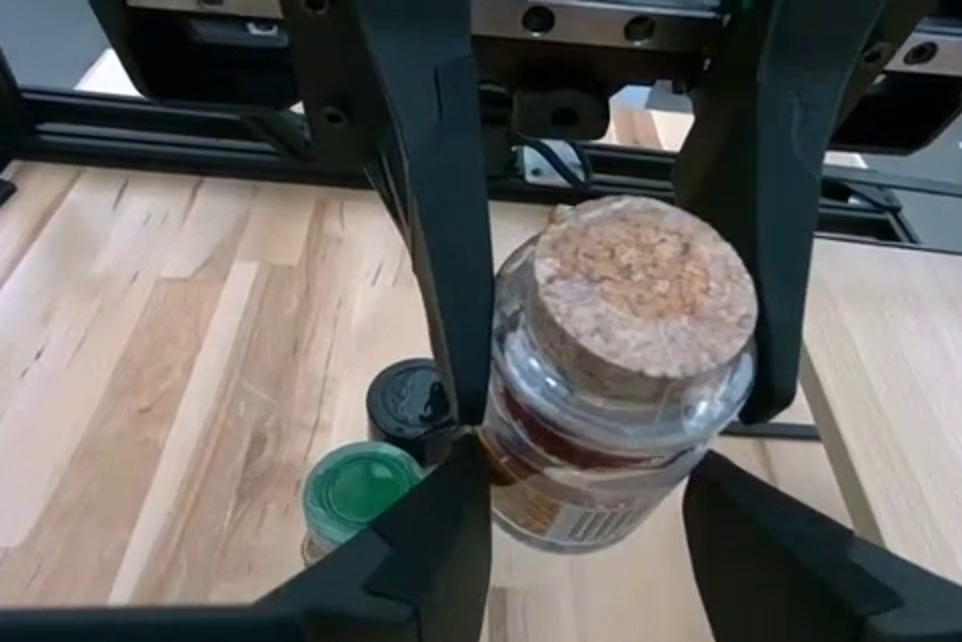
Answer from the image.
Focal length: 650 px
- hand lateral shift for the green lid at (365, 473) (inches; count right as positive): -2.9
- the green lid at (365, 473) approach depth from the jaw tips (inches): 4.6
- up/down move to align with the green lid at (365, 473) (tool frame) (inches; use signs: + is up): -2.6
